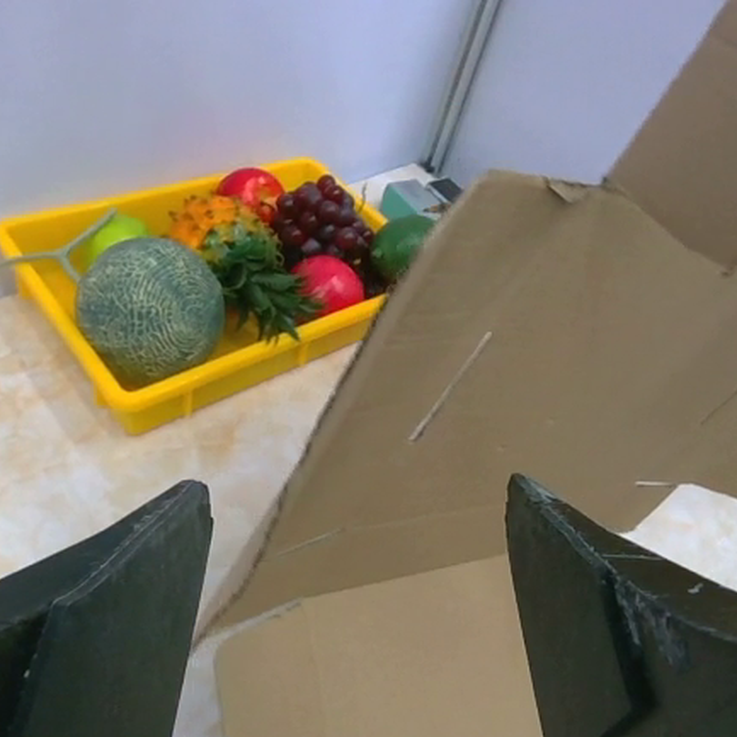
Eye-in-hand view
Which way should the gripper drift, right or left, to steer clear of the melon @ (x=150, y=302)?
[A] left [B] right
B
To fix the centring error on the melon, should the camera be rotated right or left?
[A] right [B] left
B
